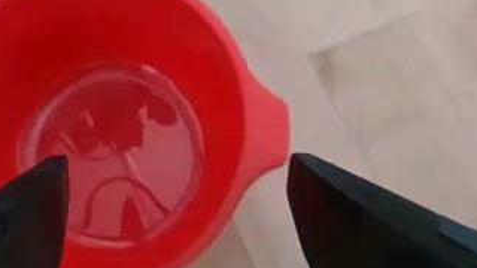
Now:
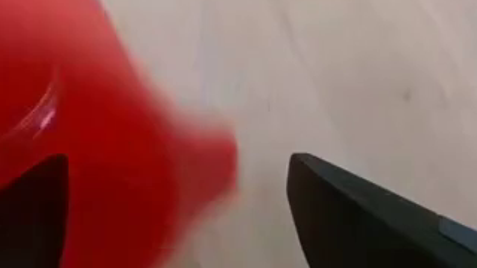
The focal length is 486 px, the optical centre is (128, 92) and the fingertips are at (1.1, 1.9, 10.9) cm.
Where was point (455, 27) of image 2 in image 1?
out of view
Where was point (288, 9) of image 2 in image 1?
[374, 155]
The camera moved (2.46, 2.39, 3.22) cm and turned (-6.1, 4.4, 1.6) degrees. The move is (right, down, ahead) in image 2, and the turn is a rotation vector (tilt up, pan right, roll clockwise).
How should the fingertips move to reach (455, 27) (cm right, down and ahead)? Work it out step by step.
In image 1: out of view, so can't triangulate
Depth ≈ 12.9 cm
Right of the camera = (x − centre x) × depth ÷ focal length = (455 − 128) × 12.9 ÷ 486 = 8.7 cm
Down from the camera = (y − centre y) × depth ÷ focal length = (27 − 92) × 12.9 ÷ 486 = -1.7 cm
From the fingertips = (right, down, depth) − fingertips = (8.7, -1.7, 12.9) − (1.1, 1.9, 10.9) = (7.6, -3.6, 2.0) cm
Between the fingers? no
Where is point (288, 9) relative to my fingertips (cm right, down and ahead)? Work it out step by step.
In image 1: (374, 155)
Lens distortion: small
With the camera's turn undone = (374, 155) rotated by (6.1, -4.4, -1.6) degrees = (328, 96)
Shift in y = 96 − 9 = 87 px
Pixels from centre = 96 − 92 = 4 px
Depth = (focal length × move down − pixels from centre × move ahead) ÷ shift = (486 × 2.39 − 4 × 3.22) ÷ 87 = (1161.54 − 12.88) ÷ 87 = 1148.66 ÷ 87 = 13.2 cm
Right of the camera = (x − centre x) × depth ÷ focal length = (288 − 128) × 13.2 ÷ 486 = 4.3 cm
Down from the camera = (y − centre y) × depth ÷ focal length = (9 − 92) × 13.2 ÷ 486 = -2.3 cm
From the fingertips = (right, down, depth) − fingertips = (4.3, -2.3, 13.2) − (1.1, 1.9, 10.9) = (3.2, -4.2, 2.3) cm
Between the fingers? no
